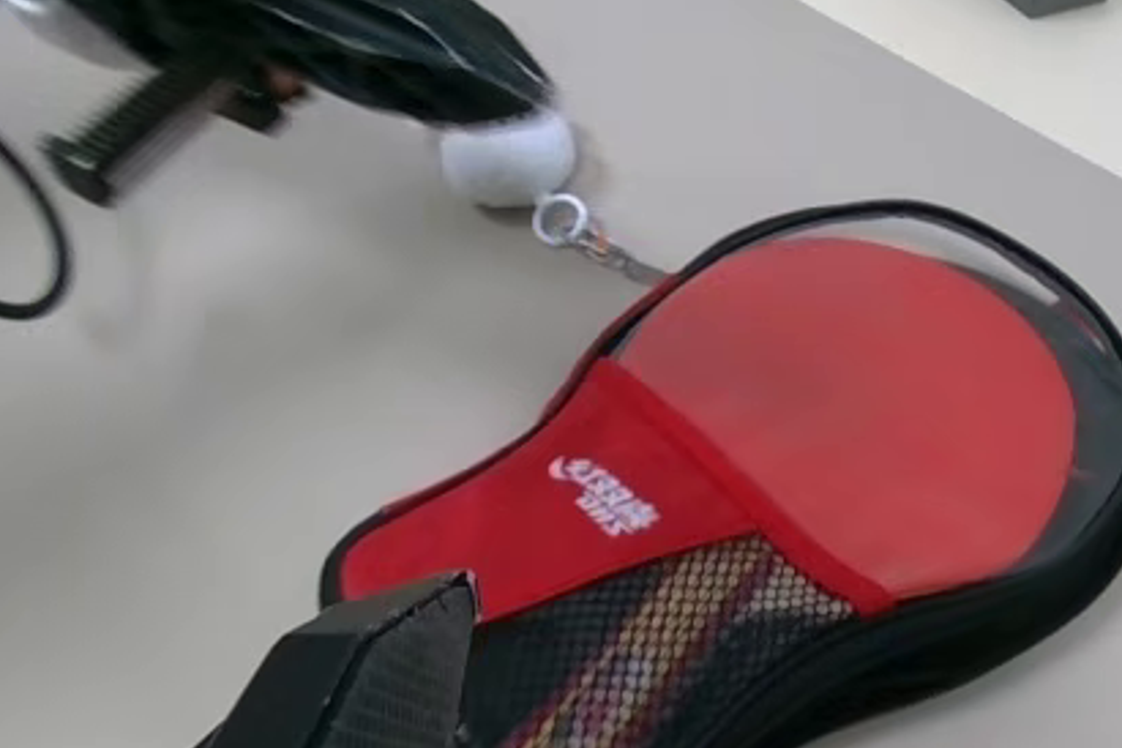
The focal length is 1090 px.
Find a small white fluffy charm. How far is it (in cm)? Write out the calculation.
Pixel: (506, 165)
Opposite edges: (446, 177), (577, 150)
Size in the image = sqrt((577 - 446)^2 + (177 - 150)^2) = 134 px
Actual size: about 5.2 cm
Distance from the camera = focal length * actual size / size in the image = 1090 * 5.2 / 134 = 42.3 cm
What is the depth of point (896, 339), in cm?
36.9
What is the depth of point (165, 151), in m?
0.24
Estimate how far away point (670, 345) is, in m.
0.35
